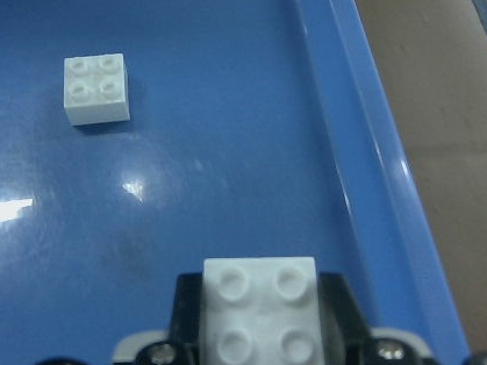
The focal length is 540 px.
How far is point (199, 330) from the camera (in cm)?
12.7
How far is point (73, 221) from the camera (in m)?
0.270
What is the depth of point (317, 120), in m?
0.303
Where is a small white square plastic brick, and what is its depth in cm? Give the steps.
Pixel: (95, 80)
Endpoints: (92, 56), (98, 122)
Size in the image = sqrt((98 - 92)^2 + (122 - 56)^2) = 66 px
Real size ≈ 3.6 cm
Depth = focal length * real size / size in the image = 540 * 3.6 / 66 = 29.5 cm
